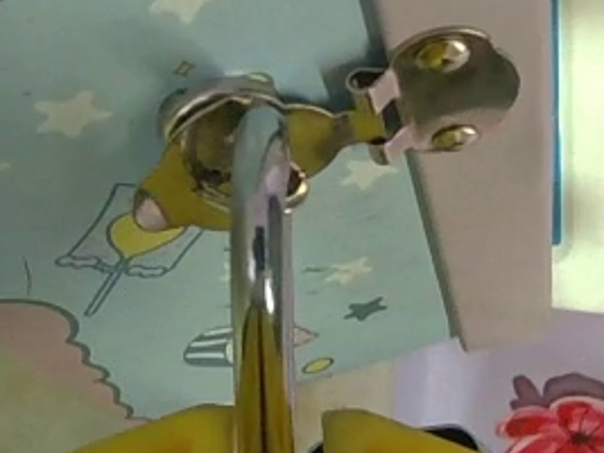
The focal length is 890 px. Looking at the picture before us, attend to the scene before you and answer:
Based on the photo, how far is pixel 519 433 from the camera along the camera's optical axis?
71.4 centimetres

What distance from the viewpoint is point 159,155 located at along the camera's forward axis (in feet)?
0.32

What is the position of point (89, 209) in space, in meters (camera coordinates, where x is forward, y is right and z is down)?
(0.109, -0.026, -0.002)

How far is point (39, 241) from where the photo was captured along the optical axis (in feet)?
0.38

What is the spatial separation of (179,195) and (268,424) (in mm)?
33

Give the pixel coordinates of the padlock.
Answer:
(263, 340)

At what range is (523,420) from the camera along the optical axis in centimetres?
71.8

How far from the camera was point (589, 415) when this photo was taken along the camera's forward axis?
707 mm

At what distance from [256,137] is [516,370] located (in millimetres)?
684

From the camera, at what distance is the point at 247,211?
8.0 centimetres

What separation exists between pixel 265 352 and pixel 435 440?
1.9 centimetres

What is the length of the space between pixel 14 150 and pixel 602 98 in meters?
0.32

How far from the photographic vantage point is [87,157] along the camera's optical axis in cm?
9.9

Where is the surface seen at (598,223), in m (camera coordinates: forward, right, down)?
(0.426, 0.140, -0.002)

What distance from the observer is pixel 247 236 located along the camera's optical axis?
8.0 centimetres
